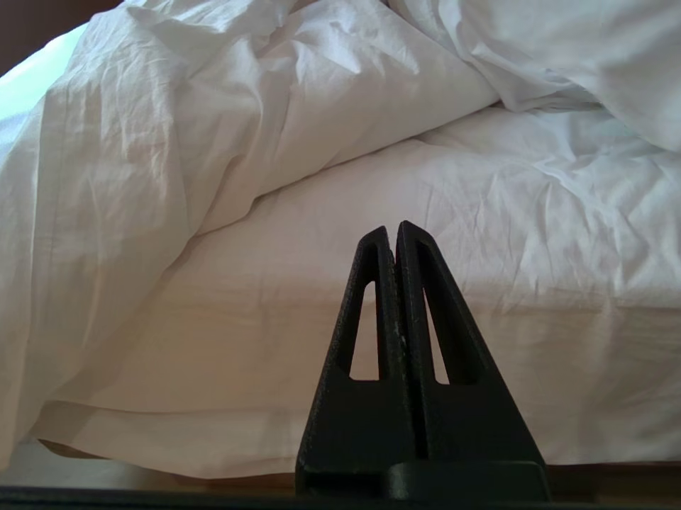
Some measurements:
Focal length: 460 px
Prompt: Depth of point column 146, row 455 from the viewer? Answer in metres. Reply in plain English.
Response: I'd estimate 0.532 metres.

Prompt: Is point column 150, row 67 nearer the camera than point column 230, row 46, or is it the reverse? Reply in plain English.
Response: Point column 150, row 67 is in front.

Prompt: closer one? point column 143, row 421 / point column 517, row 202
Reply in plain English.
Response: Point column 517, row 202 is closer to the camera.

Prompt: Point column 340, row 209 — depth? Answer in metres. Reply in plain English.
Response: Point column 340, row 209 sits about 0.430 metres away.

Prompt: Work out how far point column 150, row 67 is from point column 143, row 421. Answer in metres. Reply in plain English.
Response: Close to 0.389 metres.

